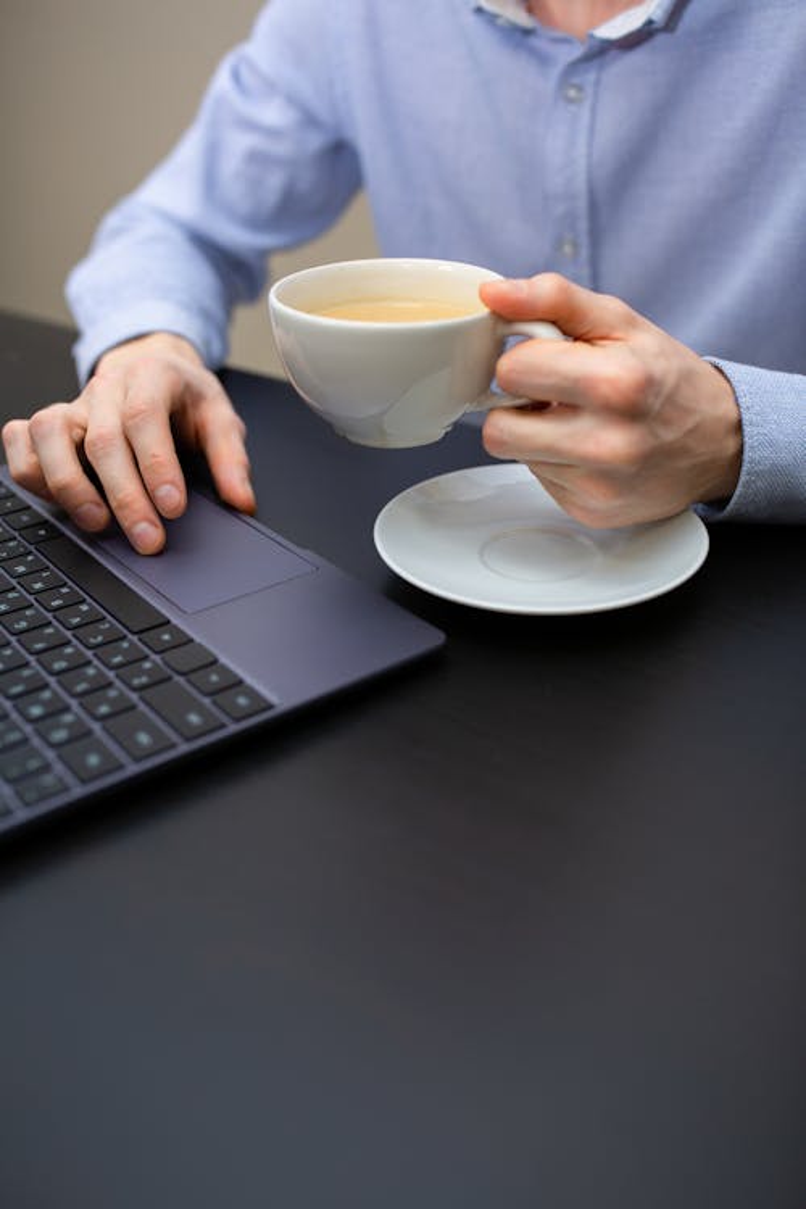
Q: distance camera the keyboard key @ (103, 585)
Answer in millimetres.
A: 738 millimetres.
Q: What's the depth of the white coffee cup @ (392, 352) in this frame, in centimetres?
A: 68.6 centimetres.
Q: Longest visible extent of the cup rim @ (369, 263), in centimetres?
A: 10.3 centimetres.
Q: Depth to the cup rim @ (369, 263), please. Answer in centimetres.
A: 77.7 centimetres.
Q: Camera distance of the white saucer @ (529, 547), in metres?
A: 0.762 metres.
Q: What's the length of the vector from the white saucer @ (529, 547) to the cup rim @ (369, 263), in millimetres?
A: 154 millimetres.
